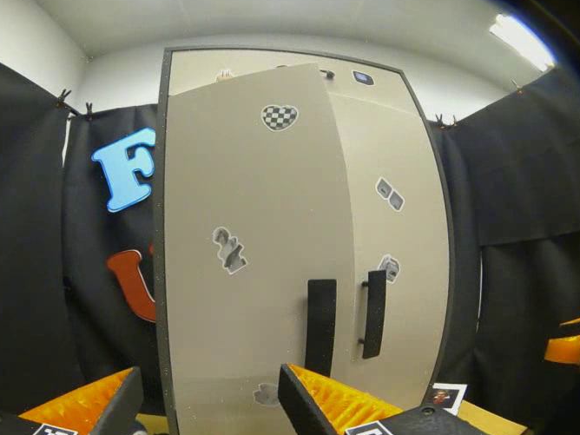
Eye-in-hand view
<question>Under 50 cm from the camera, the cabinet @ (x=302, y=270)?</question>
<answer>Yes.</answer>
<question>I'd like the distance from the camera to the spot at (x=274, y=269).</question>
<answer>About 36.0 cm.</answer>
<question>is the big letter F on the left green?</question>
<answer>No, the letter F is light blue.</answer>
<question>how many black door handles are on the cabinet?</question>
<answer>There are two black handles.</answer>
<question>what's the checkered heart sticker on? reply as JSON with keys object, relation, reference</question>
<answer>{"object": "checkered heart sticker", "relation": "on", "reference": "cabinet door"}</answer>
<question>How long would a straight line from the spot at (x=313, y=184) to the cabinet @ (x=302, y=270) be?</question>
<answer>Around 13.0 cm.</answer>
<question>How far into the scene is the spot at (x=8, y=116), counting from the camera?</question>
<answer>The camera is 47.0 cm from the spot at (x=8, y=116).</answer>
